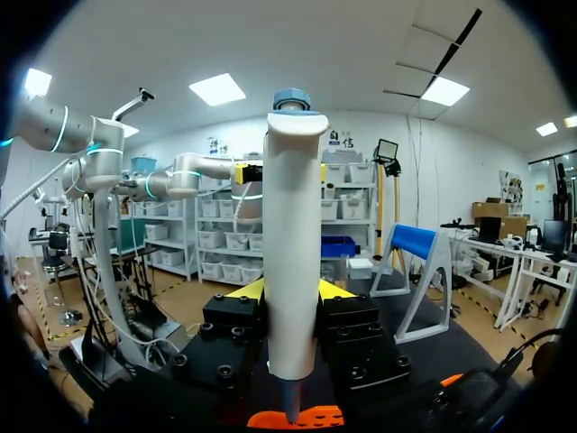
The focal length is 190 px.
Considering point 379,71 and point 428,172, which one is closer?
point 379,71

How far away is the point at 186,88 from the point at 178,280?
2.78 metres

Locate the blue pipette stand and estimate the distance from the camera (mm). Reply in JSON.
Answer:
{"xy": [416, 246], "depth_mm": 400}

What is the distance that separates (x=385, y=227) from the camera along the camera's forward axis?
248.1 centimetres

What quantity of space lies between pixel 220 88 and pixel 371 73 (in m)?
1.87

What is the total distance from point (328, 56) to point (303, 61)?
11.32 inches

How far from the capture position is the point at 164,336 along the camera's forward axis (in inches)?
29.69

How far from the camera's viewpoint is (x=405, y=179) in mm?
2451

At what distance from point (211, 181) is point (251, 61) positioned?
162.2 cm

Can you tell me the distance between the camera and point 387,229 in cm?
247.7

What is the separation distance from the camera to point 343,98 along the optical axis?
2303 millimetres

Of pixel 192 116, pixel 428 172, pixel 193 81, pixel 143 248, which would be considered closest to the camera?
pixel 143 248

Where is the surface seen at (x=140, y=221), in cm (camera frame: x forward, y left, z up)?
(119.1, 124.8, -8.2)

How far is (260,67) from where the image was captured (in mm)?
1680

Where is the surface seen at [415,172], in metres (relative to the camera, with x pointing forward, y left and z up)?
(2.421, -1.864, 0.588)

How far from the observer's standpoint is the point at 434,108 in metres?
2.03

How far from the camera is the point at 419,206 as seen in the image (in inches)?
95.27

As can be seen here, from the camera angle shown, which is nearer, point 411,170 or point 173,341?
point 173,341
